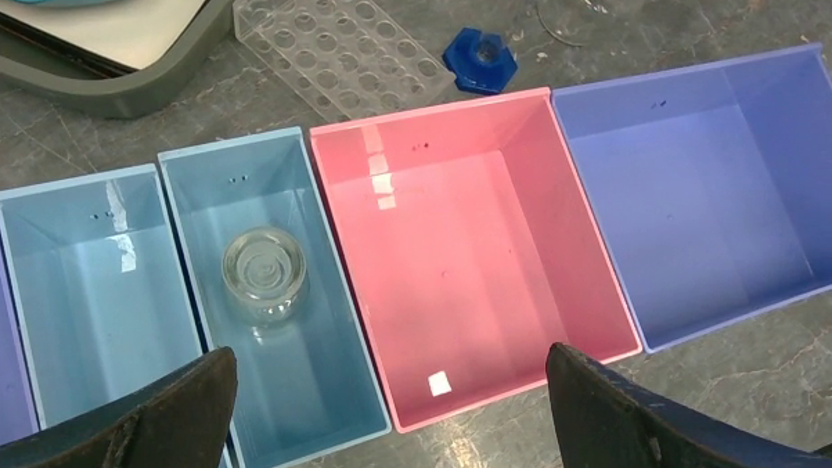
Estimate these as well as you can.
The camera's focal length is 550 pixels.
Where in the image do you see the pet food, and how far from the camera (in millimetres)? The camera can't see the pet food from here.
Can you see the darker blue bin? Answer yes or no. Yes
